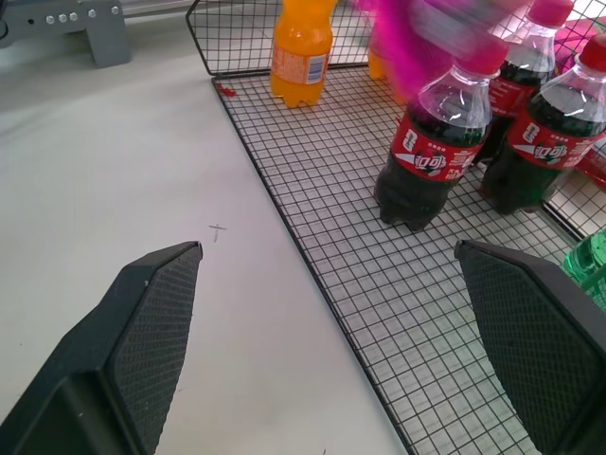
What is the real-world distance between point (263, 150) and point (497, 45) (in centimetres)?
21.7

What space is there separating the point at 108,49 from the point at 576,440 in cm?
49.4

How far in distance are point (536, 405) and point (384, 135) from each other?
378mm

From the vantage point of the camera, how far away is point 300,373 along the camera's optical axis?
0.24 metres

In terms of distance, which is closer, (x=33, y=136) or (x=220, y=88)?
(x=33, y=136)

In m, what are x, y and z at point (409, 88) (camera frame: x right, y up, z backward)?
(0.078, 0.098, -0.266)

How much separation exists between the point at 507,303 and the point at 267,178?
11.26 inches

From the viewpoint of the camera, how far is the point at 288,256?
0.29 m

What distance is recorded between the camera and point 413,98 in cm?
26.7

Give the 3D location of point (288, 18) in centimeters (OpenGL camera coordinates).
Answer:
(-1.1, 20.1, -36.1)

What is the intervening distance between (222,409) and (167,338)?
16.7 cm

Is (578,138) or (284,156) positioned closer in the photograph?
(578,138)

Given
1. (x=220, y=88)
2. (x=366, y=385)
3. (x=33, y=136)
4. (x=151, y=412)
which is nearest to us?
(x=151, y=412)

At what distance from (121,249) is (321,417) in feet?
0.60

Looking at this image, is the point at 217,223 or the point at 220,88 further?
the point at 220,88

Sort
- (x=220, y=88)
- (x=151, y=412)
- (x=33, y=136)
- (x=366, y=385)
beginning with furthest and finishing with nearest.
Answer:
(x=220, y=88) > (x=33, y=136) > (x=366, y=385) > (x=151, y=412)

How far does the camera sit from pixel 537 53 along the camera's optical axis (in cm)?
31.0

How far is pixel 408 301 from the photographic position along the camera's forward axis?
28.5cm

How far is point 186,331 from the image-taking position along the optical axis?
0.294 feet

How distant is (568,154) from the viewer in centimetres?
29.3

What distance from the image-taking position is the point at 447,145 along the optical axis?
25.5 centimetres

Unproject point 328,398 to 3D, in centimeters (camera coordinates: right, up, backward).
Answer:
(1.8, -10.8, -23.3)

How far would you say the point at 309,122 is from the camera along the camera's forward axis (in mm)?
413
